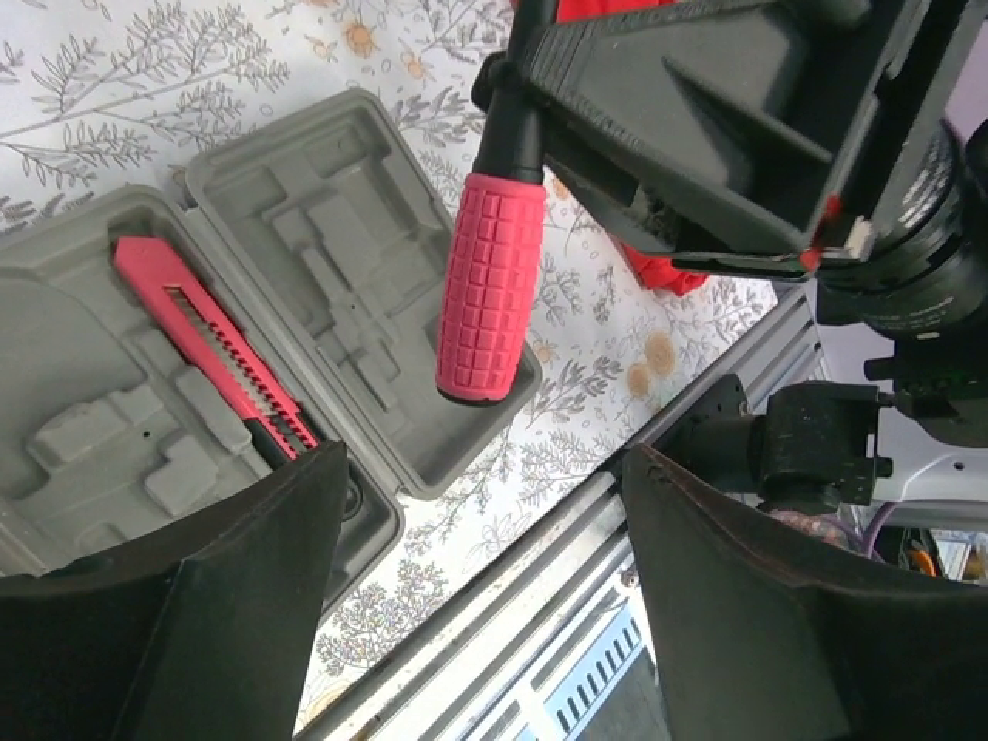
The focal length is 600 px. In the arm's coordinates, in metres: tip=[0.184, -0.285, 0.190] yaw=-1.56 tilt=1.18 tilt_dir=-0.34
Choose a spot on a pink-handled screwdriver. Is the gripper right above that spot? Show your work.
Pink-handled screwdriver: pixel (491, 270)
Going straight down, the gripper lands at: (245, 469)
Offset right in the picture ≈ -0.011 m, after correcting for the viewing angle (in raw pixels, the point is right of the landing spot)
Offset up in the picture ≈ 0.040 m
Picture right, in the arm's axes = (cos(yaw), sin(yaw)) = (cos(-1.56), sin(-1.56)) = (0.011, -1.000)
Picture up, in the arm's axes = (-sin(yaw), cos(yaw)) = (1.000, 0.011)
Move = offset right × picture right + offset up × picture up = -0.011 × (0.011, -1.000) + 0.040 × (1.000, 0.011) = (0.040, 0.011) m
Target = tip + move = (0.184, -0.285) + (0.040, 0.011) = (0.224, -0.274) m
Length of the move = √(0.040² + 0.011²) = 0.041 m
Lined up (within 0.02 m)? 0.041 ≥ 0.02, so no
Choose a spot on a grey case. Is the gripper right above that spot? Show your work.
Grey case: pixel (314, 230)
Going straight down, the gripper lands at: (245, 469)
Offset right in the picture ≈ 0.020 m
Offset up in the picture ≈ 0.121 m
Picture right, in the arm's axes = (cos(yaw), sin(yaw)) = (cos(-1.56), sin(-1.56)) = (0.011, -1.000)
Picture up, in the arm's axes = (-sin(yaw), cos(yaw)) = (1.000, 0.011)
Move = offset right × picture right + offset up × picture up = 0.020 × (0.011, -1.000) + 0.121 × (1.000, 0.011) = (0.121, -0.019) m
Target = tip + move = (0.184, -0.285) + (0.121, -0.019) = (0.305, -0.304) m
Length of the move = √(0.121² + (-0.019)²) = 0.122 m
Lined up (within 0.02 m)? 0.122 ≥ 0.02, so no
